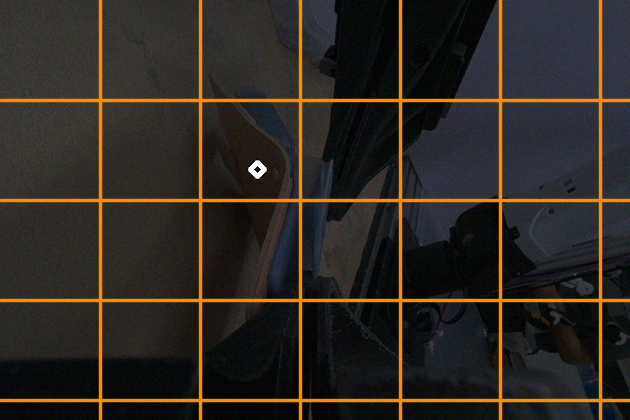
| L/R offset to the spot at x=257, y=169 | 2.9 cm to the left |
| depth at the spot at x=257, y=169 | 18.6 cm |
